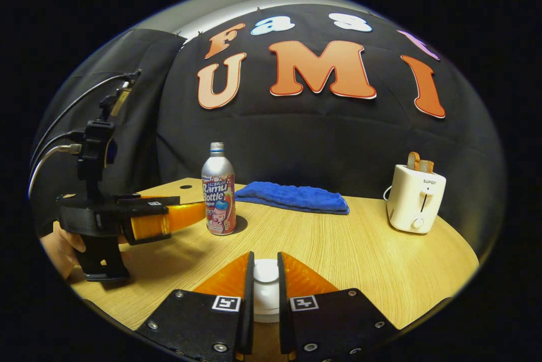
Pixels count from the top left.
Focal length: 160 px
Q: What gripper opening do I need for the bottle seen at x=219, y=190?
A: roughly 5.8 cm
